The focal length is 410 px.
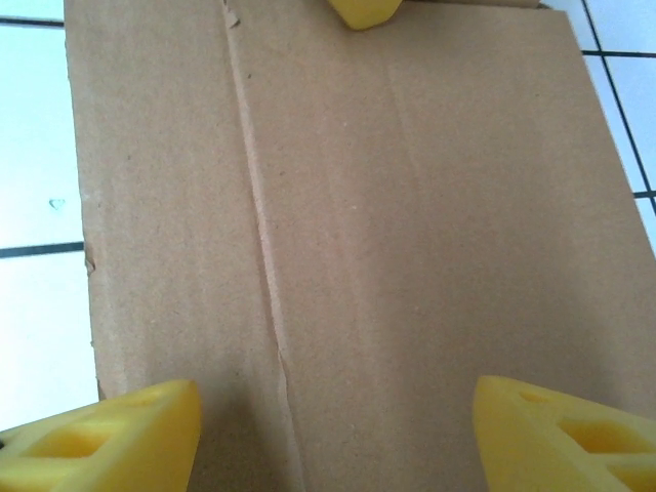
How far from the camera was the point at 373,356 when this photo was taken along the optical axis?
4.95 inches

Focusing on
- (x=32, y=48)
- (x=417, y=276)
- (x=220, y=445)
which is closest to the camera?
(x=220, y=445)

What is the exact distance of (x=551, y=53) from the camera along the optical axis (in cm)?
17.6

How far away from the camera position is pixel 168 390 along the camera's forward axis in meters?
0.083

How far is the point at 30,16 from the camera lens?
17.0 cm

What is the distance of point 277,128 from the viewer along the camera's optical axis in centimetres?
13.7

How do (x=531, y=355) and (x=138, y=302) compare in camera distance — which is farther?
(x=531, y=355)

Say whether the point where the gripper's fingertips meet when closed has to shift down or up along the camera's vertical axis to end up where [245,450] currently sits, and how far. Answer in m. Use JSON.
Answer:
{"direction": "down", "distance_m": 0.022}

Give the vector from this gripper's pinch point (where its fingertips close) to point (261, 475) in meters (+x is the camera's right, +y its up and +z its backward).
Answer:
(-0.020, -0.028, -0.019)

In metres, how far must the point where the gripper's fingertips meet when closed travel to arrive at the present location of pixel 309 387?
0.028

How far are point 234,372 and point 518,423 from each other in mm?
76

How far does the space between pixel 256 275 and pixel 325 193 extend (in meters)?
0.036

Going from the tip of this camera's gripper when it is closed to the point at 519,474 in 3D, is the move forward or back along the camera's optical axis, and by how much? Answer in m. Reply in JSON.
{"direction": "back", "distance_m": 0.020}

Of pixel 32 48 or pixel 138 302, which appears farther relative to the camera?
pixel 32 48

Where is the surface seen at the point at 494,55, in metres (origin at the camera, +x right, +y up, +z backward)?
(0.070, 0.081, -0.167)

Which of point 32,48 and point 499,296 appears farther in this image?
point 32,48

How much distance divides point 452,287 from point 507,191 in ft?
0.151

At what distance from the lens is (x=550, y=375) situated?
13.8 centimetres

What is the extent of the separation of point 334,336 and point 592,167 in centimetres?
13.0

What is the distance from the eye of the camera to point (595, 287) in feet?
0.497

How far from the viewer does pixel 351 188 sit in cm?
13.7

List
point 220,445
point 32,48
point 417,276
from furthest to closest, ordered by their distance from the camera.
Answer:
point 32,48 → point 417,276 → point 220,445

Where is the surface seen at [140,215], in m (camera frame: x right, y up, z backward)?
(-0.056, 0.010, -0.121)

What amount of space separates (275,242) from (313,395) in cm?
4.7

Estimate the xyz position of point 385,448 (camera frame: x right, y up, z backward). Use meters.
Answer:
(0.017, -0.059, -0.120)

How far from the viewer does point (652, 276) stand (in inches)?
6.27

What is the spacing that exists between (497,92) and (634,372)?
11.8 cm
